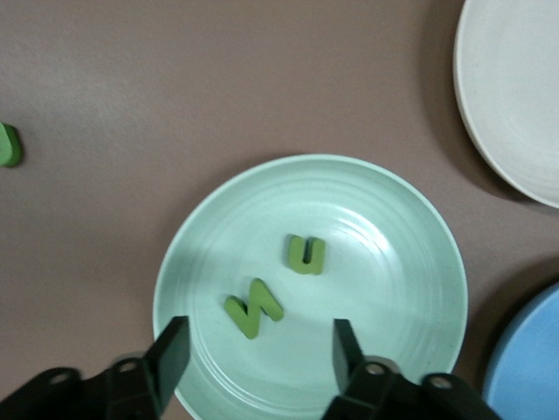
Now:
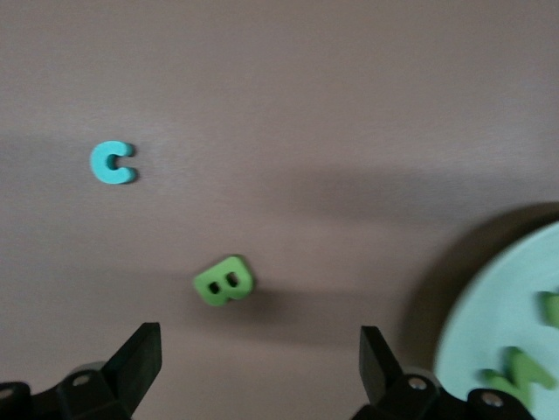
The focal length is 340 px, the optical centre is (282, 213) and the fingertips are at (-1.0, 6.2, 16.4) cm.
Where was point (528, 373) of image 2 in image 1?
[261, 302]
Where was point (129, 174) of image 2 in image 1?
out of view
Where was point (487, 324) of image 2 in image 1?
[236, 251]
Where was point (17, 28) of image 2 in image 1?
out of view
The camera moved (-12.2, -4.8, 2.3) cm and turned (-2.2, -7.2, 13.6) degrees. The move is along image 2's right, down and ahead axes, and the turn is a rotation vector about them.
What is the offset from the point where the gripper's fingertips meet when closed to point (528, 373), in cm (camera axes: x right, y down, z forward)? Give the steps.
In image 1: (261, 302)
Lens distortion: small
Corrected for the turn = (261, 302) rotated by (2.2, 7.2, -13.6) degrees = (323, 286)
Parallax in x = 323 − 528 = -205 px
Pixels from centre = 323 − 282 = 41 px
Depth = (focal length × move right − pixels from centre × move ahead) / parallax = (340 × (-12.2) − 41 × 2.3) / (-205) = (-4148 − 94.3) / (-205) = -4242.3 / (-205) = 20.7 cm
Right of the camera ≈ 15.2 cm
Down from the camera ≈ 9.8 cm
Offset = (right, down, depth) − fingertips = (15.2, 9.8, 20.7) − (-1.0, 6.2, 16.4) = (16.2, 3.6, 4.3) cm
Between the fingers? no
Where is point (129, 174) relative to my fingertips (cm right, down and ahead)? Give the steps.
In image 1: out of view, so can't triangulate
Estimated depth ≈ 19.3 cm
Right of the camera = (x − centre x) × depth / focal length = (129 − 282) × 19.3 / 340 = -8.7 cm
Down from the camera = (y − centre y) × depth / focal length = (174 − 213) × 19.3 / 340 = -2.2 cm
Offset = (right, down, depth) − fingertips = (-8.7, -2.2, 19.3) − (-1.0, 6.2, 16.4) = (-7.7, -8.4, 2.9) cm
Between the fingers? no
